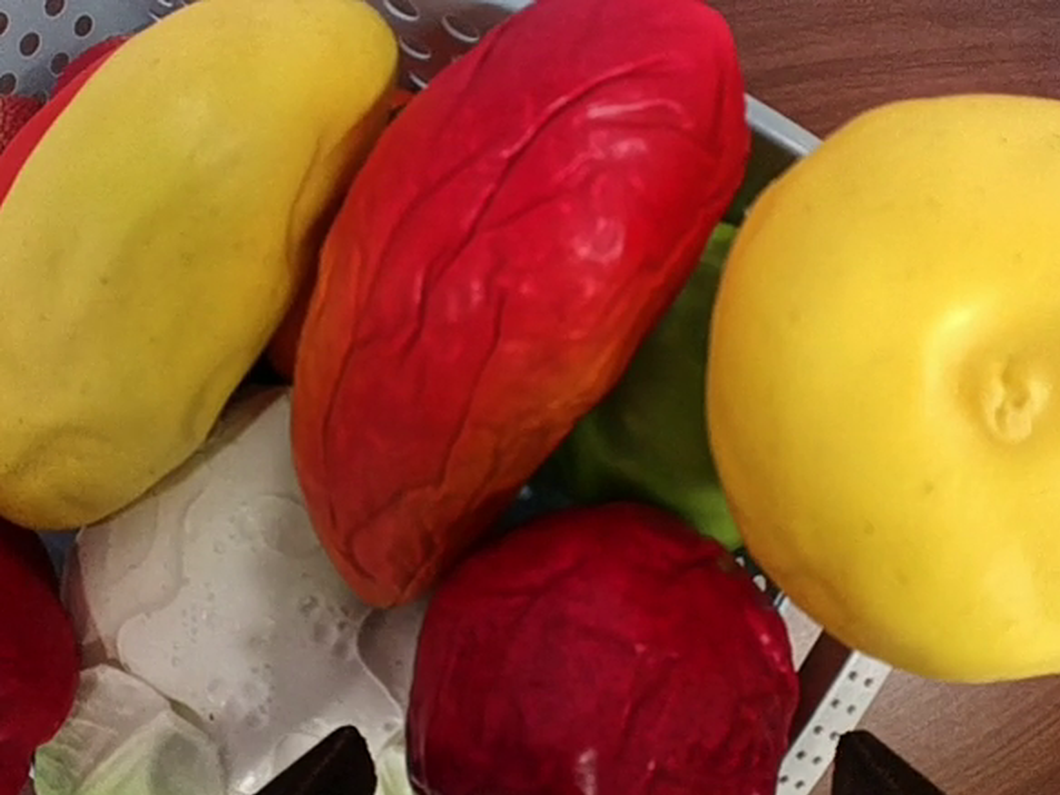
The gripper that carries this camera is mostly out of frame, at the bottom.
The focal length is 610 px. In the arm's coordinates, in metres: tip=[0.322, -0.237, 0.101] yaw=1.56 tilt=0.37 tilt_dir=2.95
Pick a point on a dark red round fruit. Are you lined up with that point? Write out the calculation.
Dark red round fruit: pixel (599, 690)
Where the gripper would land: (603, 770)
Gap right in the image ≈ -0.002 m
Gap up in the image ≈ 0.022 m
Image right, in the arm's axes = (cos(yaw), sin(yaw)) = (cos(1.56), sin(1.56)) = (0.011, 1.000)
Image up, in the arm's axes = (-sin(yaw), cos(yaw)) = (-1.000, 0.011)
Move = gap right · image right + gap up · image up = -0.002 · (0.011, 1.000) + 0.022 · (-1.000, 0.011) = (-0.022, -0.002) m
Target = tip + move = (0.322, -0.237) + (-0.022, -0.002) = (0.300, -0.239) m
Length of the move = √((-0.022)² + (-0.002)²) = 0.022 m
Lined up (within 0.02 m)? 0.022 ≥ 0.02, so no
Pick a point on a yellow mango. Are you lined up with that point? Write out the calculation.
Yellow mango: pixel (182, 236)
Where the gripper would land: (603, 770)
Gap right in the image ≈ -0.059 m
Gap up in the image ≈ 0.083 m
Image right, in the arm's axes = (cos(yaw), sin(yaw)) = (cos(1.56), sin(1.56)) = (0.011, 1.000)
Image up, in the arm's axes = (-sin(yaw), cos(yaw)) = (-1.000, 0.011)
Move = gap right · image right + gap up · image up = -0.059 · (0.011, 1.000) + 0.083 · (-1.000, 0.011) = (-0.084, -0.058) m
Target = tip + move = (0.322, -0.237) + (-0.084, -0.058) = (0.238, -0.295) m
Length of the move = √((-0.084)² + (-0.058)²) = 0.102 m
Lined up (within 0.02 m)? 0.102 ≥ 0.02, so no
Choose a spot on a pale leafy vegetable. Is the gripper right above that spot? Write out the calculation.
Pale leafy vegetable: pixel (200, 618)
Where the gripper would land: (603, 770)
Gap right in the image ≈ -0.080 m
Gap up in the image ≈ 0.019 m
Image right, in the arm's axes = (cos(yaw), sin(yaw)) = (cos(1.56), sin(1.56)) = (0.011, 1.000)
Image up, in the arm's axes = (-sin(yaw), cos(yaw)) = (-1.000, 0.011)
Move = gap right · image right + gap up · image up = -0.080 · (0.011, 1.000) + 0.019 · (-1.000, 0.011) = (-0.020, -0.080) m
Target = tip + move = (0.322, -0.237) + (-0.020, -0.080) = (0.302, -0.317) m
Length of the move = √((-0.020)² + (-0.080)²) = 0.082 m
Lined up (within 0.02 m)? 0.082 ≥ 0.02, so no
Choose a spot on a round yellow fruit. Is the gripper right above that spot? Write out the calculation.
Round yellow fruit: pixel (944, 382)
Where the gripper would land: (603, 770)
Gap right in the image ≈ 0.024 m
Gap up in the image ≈ 0.061 m
Image right, in the arm's axes = (cos(yaw), sin(yaw)) = (cos(1.56), sin(1.56)) = (0.011, 1.000)
Image up, in the arm's axes = (-sin(yaw), cos(yaw)) = (-1.000, 0.011)
Move = gap right · image right + gap up · image up = 0.024 · (0.011, 1.000) + 0.061 · (-1.000, 0.011) = (-0.061, 0.025) m
Target = tip + move = (0.322, -0.237) + (-0.061, 0.025) = (0.261, -0.212) m
Length of the move = √((-0.061)² + 0.025²) = 0.066 m
Lined up (within 0.02 m)? 0.066 ≥ 0.02, so no
